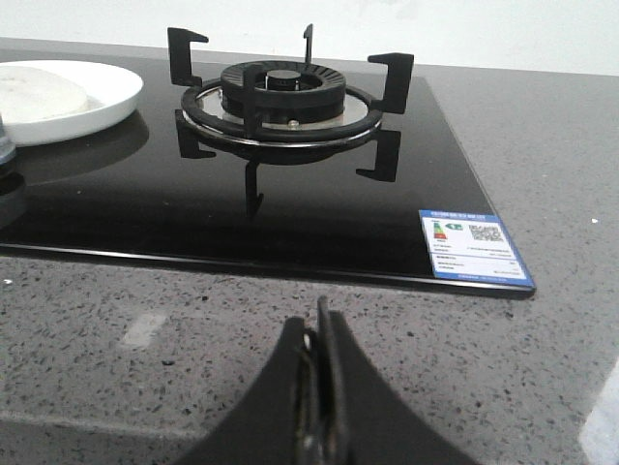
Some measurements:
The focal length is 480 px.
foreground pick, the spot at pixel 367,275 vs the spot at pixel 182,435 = spot at pixel 182,435
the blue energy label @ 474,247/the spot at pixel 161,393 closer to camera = spot at pixel 161,393
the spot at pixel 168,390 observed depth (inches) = 6.8
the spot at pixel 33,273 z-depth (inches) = 8.9
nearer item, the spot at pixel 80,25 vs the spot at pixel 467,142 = spot at pixel 467,142
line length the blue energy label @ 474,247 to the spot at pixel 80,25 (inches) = 25.8
